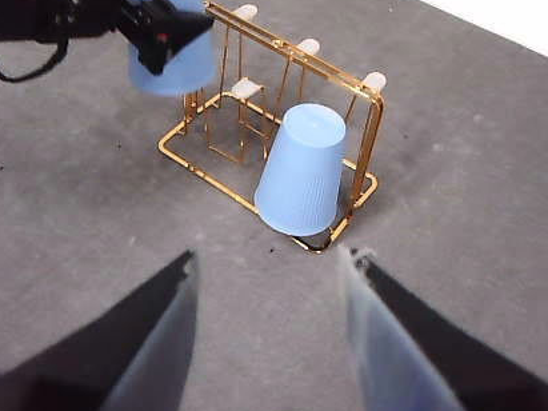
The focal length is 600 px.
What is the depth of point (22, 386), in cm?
5.6
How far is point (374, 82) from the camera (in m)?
0.566
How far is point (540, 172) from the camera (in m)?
0.710
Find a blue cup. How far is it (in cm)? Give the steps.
Location: (295, 196)
Opposite edges: (291, 233), (308, 104)
Size in the image = sqrt((308 - 291)**2 + (233 - 104)**2) = 130 px
Real size ~ 12.2 cm
Distance = focal length * real size / size in the image = 600 * 12.2 / 130 = 56.3 cm
